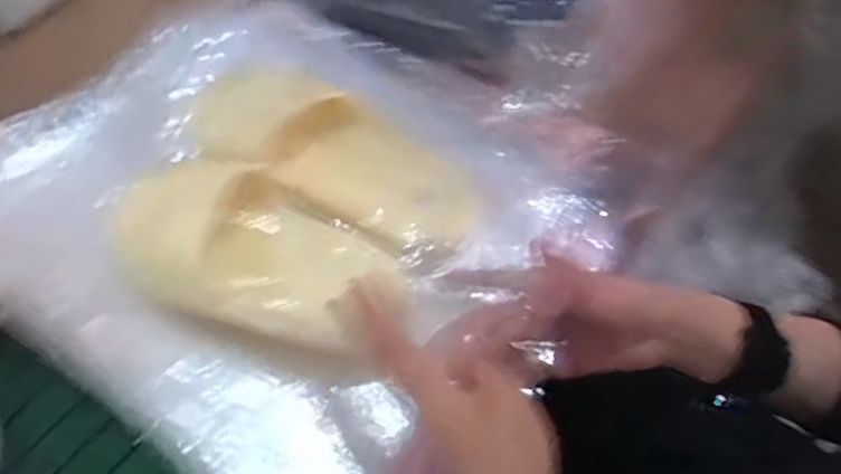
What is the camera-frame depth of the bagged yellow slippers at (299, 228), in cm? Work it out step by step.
Edges: (207, 89), (450, 256)
Real size parallel to the image plane ≈ 21.0 cm
Size in pixels = sqrt((450 - 207)^2 + (256 - 89)^2) = 295 px
Focal length ≈ 660 px
Distance = focal length * real size / size in pixels = 660 * 21.0 / 295 = 47.0 cm
